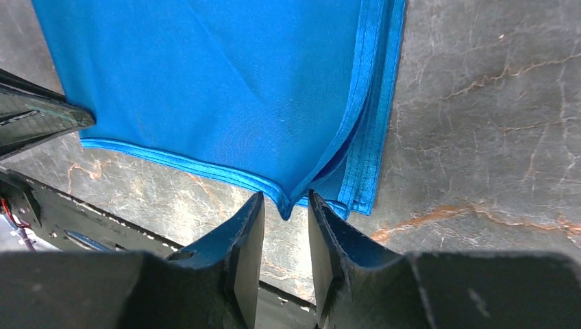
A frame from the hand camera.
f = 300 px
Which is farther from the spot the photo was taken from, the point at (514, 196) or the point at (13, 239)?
point at (13, 239)
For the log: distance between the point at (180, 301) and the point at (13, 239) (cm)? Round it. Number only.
66
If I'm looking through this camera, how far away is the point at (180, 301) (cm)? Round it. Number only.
4
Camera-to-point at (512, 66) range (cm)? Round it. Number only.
11
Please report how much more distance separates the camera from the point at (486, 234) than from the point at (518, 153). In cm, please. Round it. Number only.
2
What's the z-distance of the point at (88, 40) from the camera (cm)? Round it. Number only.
21
